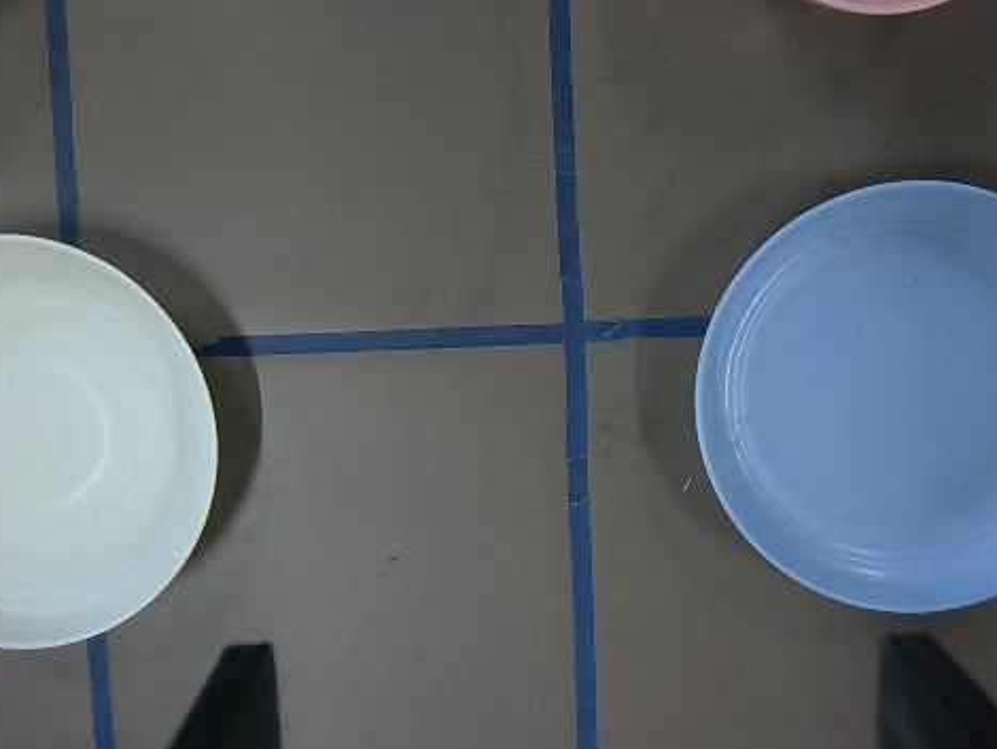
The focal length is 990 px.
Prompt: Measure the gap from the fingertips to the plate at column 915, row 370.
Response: 0.366 m

